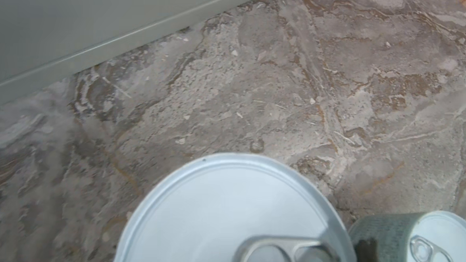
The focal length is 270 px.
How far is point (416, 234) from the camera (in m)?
0.17
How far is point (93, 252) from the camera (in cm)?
16.7
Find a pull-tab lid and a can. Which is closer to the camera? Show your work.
Pull-tab lid: pixel (234, 234), depth ≈ 8.4 cm
Can: pixel (435, 256), depth ≈ 16.8 cm
Depths: 8.4 < 16.8
Closer: pull-tab lid
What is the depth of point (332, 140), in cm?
24.8
